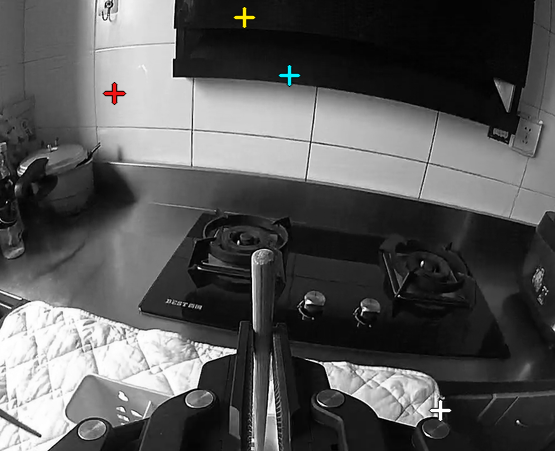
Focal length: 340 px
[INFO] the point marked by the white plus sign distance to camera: 42 centimeters.
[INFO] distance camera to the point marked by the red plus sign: 89 centimeters.
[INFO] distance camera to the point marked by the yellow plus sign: 68 centimeters.
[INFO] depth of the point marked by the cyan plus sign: 76 centimeters.
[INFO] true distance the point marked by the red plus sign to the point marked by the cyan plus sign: 53 centimeters.
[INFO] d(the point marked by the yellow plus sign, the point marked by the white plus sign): 86 centimeters.
